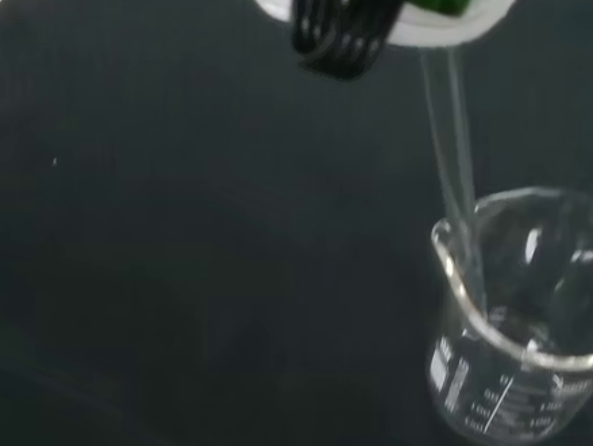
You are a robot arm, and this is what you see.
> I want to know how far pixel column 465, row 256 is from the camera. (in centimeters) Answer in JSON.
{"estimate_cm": 29.6}
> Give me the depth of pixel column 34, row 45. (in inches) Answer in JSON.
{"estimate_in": 18.8}
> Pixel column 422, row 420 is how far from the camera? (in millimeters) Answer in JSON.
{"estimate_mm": 350}
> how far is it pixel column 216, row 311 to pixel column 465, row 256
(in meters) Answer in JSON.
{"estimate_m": 0.133}
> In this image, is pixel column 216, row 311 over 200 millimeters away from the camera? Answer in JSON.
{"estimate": true}
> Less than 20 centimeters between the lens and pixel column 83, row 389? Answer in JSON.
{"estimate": false}
